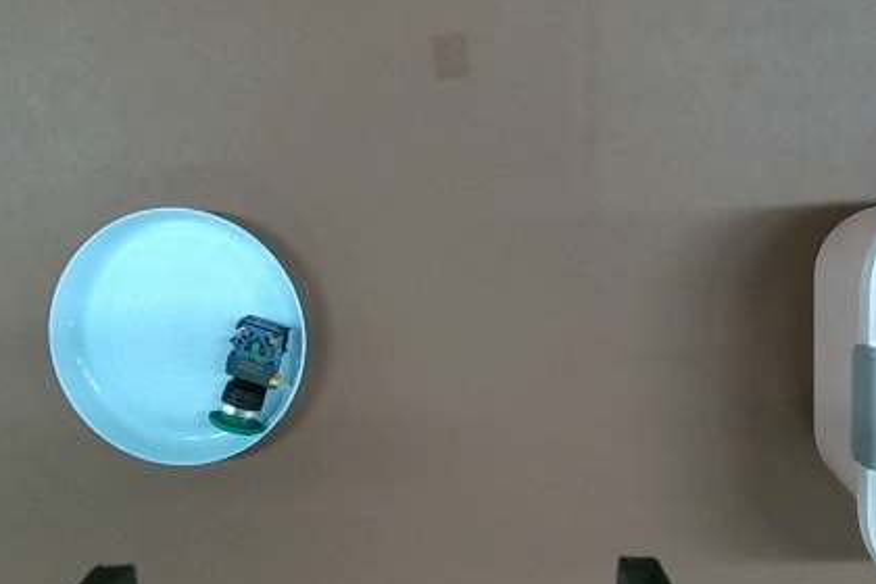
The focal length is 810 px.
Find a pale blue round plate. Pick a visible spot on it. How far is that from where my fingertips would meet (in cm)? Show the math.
Where the fingertips would meet: at (383, 575), depth ≈ 16.4 cm
Pale blue round plate: at (128, 336), depth ≈ 58.7 cm
Ahead = object depth - fingertip depth = 58.7 - 16.4 = 42.3 cm
Right of the fingertips ≈ -21.2 cm
Down from the fingertips ≈ -1.3 cm
Straight-line distance = √(ahead² + right² + down²) = √(42.3² + (-21.2)² + (-1.3)²) = 47.3 cm
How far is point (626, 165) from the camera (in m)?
0.557
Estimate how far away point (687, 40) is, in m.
0.546
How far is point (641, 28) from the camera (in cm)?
54.7
